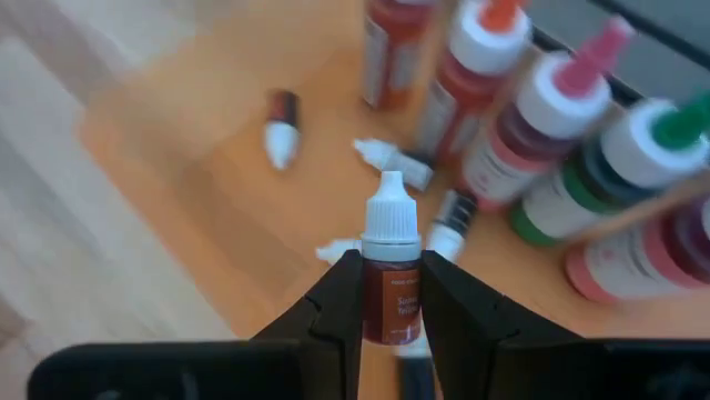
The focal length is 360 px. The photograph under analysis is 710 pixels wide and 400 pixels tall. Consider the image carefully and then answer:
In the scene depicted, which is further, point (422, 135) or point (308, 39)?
point (308, 39)

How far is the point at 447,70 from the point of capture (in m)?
0.156

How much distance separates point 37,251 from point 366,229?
207 millimetres

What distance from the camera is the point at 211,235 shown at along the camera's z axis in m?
0.205

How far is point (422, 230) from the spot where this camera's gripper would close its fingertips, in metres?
0.101

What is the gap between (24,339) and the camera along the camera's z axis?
185mm

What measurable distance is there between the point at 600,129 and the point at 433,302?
0.104m

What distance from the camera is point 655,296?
0.525 ft

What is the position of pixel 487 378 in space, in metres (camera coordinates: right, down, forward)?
(0.023, 0.030, 0.062)

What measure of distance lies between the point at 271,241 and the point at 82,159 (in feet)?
0.431

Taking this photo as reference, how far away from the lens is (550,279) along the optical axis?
0.201 metres

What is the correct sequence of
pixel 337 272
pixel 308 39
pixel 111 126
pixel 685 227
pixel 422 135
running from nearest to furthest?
pixel 337 272
pixel 685 227
pixel 422 135
pixel 111 126
pixel 308 39

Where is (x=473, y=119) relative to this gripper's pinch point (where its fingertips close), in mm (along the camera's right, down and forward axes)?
(44, -57, 59)

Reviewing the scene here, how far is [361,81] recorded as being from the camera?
0.798 ft

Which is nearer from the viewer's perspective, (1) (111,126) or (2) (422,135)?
(2) (422,135)

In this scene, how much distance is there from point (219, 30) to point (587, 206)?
0.841 ft

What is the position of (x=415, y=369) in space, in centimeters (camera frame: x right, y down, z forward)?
(2.8, 8.0, 17.3)

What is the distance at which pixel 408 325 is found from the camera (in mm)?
97

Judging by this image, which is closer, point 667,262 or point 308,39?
point 667,262

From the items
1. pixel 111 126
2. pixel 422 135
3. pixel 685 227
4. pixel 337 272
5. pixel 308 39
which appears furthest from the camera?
pixel 308 39

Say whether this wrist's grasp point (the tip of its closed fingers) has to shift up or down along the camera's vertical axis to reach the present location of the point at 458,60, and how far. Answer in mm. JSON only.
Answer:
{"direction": "up", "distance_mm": 77}

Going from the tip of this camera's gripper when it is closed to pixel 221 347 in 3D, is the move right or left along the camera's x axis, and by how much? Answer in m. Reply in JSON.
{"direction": "left", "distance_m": 0.024}

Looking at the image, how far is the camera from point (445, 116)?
0.576ft

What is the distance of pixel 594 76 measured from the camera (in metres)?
0.120

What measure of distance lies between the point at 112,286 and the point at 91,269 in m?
0.016

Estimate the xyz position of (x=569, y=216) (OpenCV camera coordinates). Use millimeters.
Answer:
(98, 6, 165)

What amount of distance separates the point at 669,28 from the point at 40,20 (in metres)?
0.459
